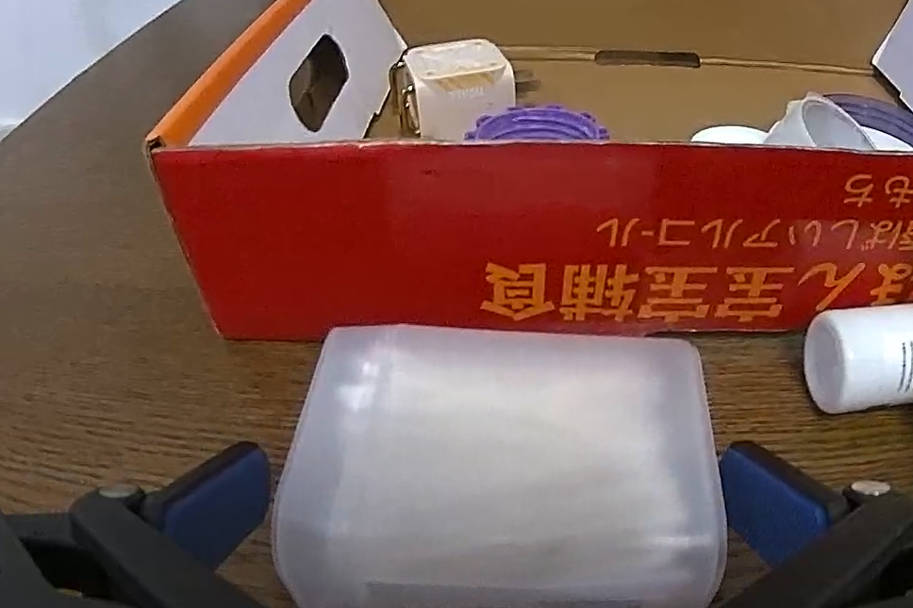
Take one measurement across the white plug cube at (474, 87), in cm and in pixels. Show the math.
Physical size: about 4.5 cm
Edges: (411, 99), (514, 81)
Size in pixels = sqrt((514 - 411)^2 + (99 - 81)^2) = 105 px
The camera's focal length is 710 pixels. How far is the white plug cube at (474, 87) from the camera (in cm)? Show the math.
Distance = focal length * physical size / size in pixels = 710 * 4.5 / 105 = 30.4 cm
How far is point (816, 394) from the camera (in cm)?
18.0
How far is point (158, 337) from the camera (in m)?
0.218
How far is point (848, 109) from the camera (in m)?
0.306
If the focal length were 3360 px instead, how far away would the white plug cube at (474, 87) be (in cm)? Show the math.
Distance = focal length * physical size / size in pixels = 3360 * 4.5 / 105 = 144.0 cm
